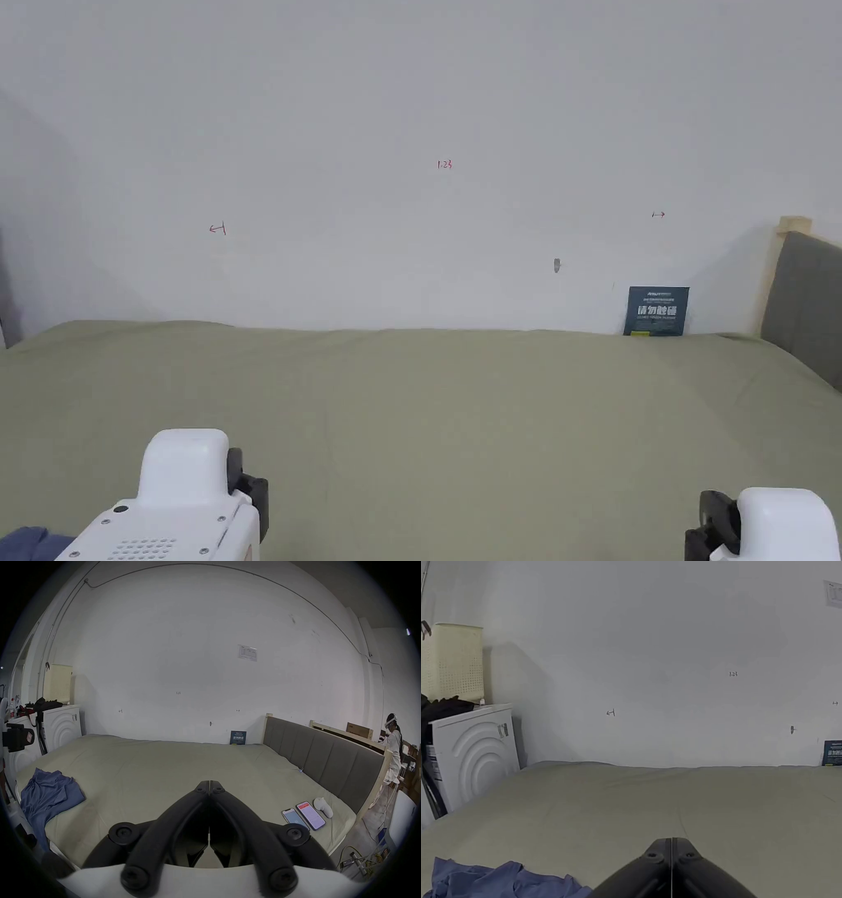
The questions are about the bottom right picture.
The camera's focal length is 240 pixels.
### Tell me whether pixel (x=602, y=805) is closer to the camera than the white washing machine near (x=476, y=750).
Yes.

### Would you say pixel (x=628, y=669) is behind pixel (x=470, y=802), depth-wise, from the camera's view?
Yes.

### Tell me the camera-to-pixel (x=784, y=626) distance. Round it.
Roughly 95 centimetres.

